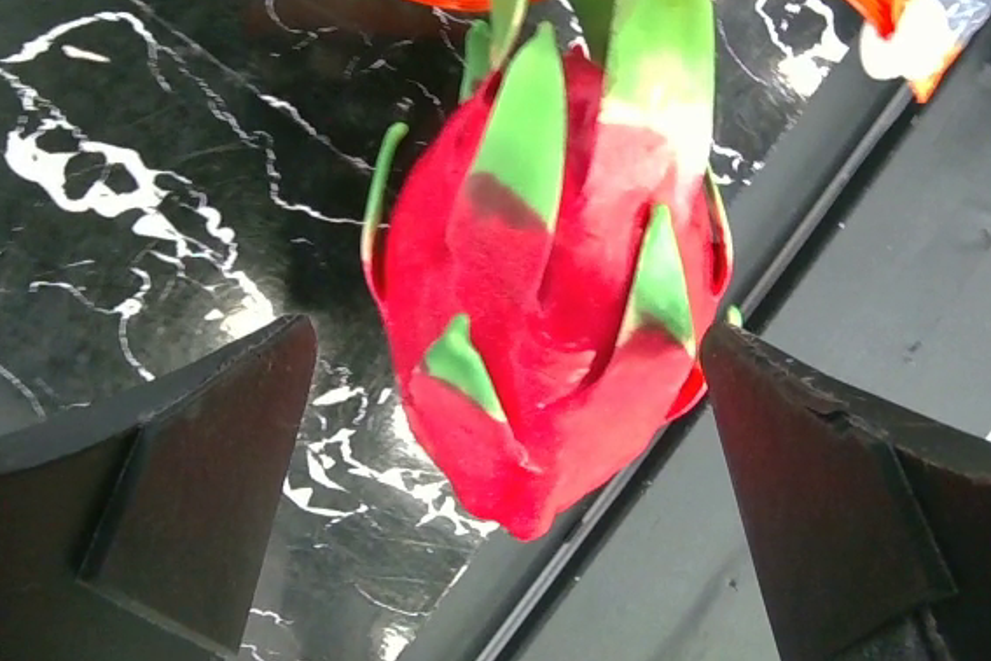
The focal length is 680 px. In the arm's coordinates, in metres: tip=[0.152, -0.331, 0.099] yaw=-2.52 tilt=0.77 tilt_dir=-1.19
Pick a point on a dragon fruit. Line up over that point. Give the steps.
Dragon fruit: at (551, 264)
Spot straight below the gripper: (507, 337)
Error right in the picture ~ 0.009 m
Error up in the picture ~ 0.016 m
Picture right, in the arm's axes = (cos(yaw), sin(yaw)) = (cos(-2.52), sin(-2.52)) = (-0.813, -0.582)
Picture up, in the arm's axes = (-sin(yaw), cos(yaw)) = (0.582, -0.813)
Move = error right * picture right + error up * picture up = 0.009 * (-0.813, -0.582) + 0.016 * (0.582, -0.813) = (0.002, -0.018) m
Target = tip + move = (0.152, -0.331) + (0.002, -0.018) = (0.154, -0.349) m
Length of the move = sqrt(0.002**2 + (-0.018)**2) = 0.018 m
Lined up before moving (within 0.02 m)? 0.018 < 0.02, so yes
